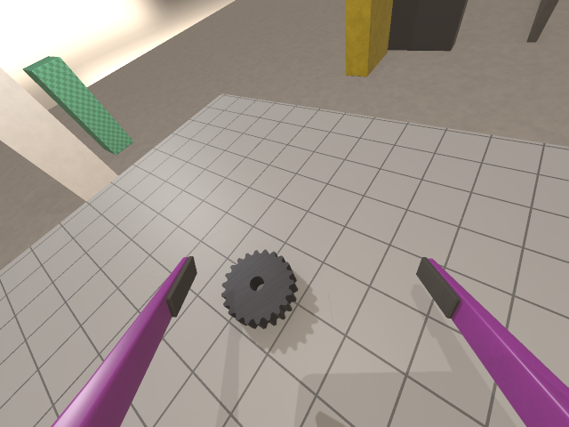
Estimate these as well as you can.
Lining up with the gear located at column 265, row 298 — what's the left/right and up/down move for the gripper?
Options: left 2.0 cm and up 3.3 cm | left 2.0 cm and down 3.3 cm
left 2.0 cm and down 3.3 cm
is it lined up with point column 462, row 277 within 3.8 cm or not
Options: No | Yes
No
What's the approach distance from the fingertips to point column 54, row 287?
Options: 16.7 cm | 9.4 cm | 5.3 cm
5.3 cm
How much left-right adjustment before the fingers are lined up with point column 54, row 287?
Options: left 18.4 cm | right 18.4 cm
left 18.4 cm
